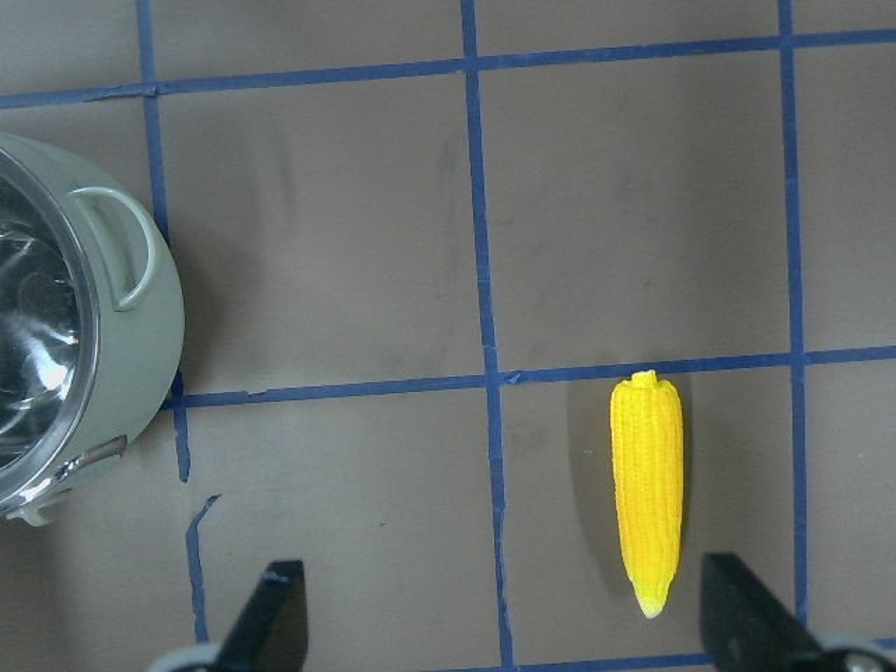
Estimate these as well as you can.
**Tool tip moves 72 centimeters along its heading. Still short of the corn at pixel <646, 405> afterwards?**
no

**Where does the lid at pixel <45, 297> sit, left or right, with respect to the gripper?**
left

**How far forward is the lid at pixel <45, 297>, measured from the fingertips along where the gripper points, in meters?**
around 0.303 meters

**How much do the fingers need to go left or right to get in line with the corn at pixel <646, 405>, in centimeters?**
right: 12.3 centimeters

